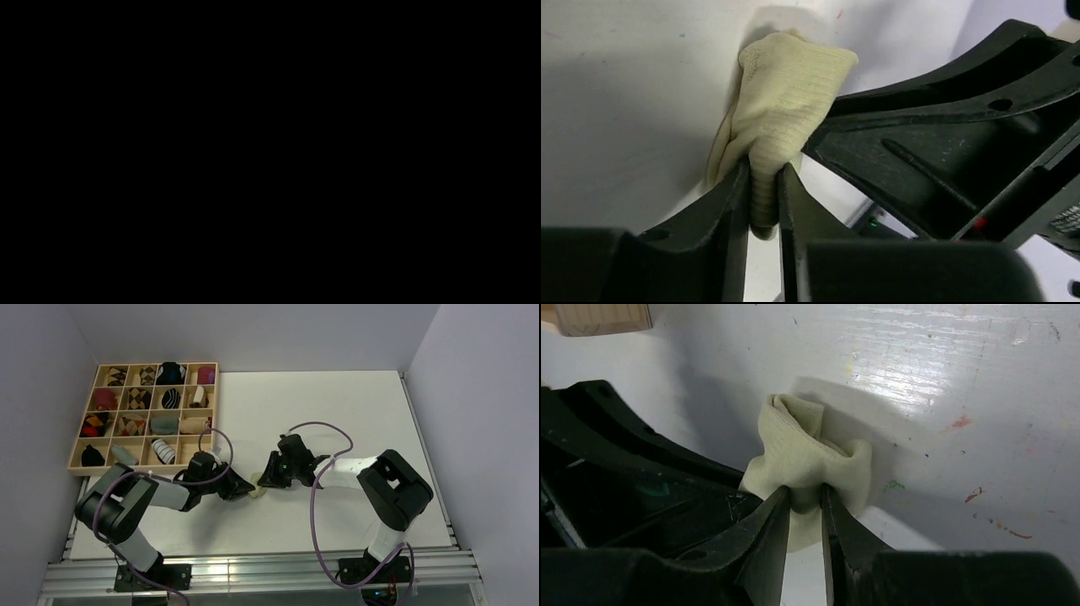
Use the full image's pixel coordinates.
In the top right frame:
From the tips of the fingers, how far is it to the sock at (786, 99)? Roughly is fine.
3 centimeters
